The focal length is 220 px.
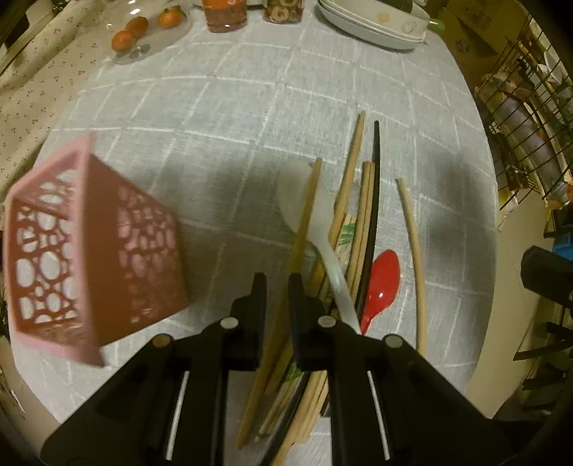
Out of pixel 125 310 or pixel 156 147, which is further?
pixel 156 147

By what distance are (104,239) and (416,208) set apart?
204 millimetres

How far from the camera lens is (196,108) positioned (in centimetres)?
16.8

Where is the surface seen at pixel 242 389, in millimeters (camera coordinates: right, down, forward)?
(-24, 117, 125)

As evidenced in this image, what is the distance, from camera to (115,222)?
7.1 centimetres

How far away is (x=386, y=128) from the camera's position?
172 mm

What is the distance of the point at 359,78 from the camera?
0.185 m

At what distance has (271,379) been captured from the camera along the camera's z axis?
123 mm

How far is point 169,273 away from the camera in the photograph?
0.386ft

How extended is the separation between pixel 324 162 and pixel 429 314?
5.98 inches

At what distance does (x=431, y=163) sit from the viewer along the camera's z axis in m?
0.168

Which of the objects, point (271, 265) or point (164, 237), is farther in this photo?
point (271, 265)

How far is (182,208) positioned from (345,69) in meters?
0.215

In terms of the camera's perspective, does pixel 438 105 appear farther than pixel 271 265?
Yes

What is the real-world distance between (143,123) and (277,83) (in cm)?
13.3

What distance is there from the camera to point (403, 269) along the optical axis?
0.480 ft

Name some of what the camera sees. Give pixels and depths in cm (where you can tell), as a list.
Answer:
- red spoon [383, 280]: 14.1 cm
- grey checked tablecloth [250, 107]: 17.0 cm
- white spoon [297, 200]: 14.1 cm
- pink lattice holder [96, 251]: 5.5 cm
- black chopstick [375, 179]: 15.8 cm
- wire rack [526, 125]

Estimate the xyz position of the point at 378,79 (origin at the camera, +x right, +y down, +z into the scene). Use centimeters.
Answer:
(11.3, -16.4, 18.7)
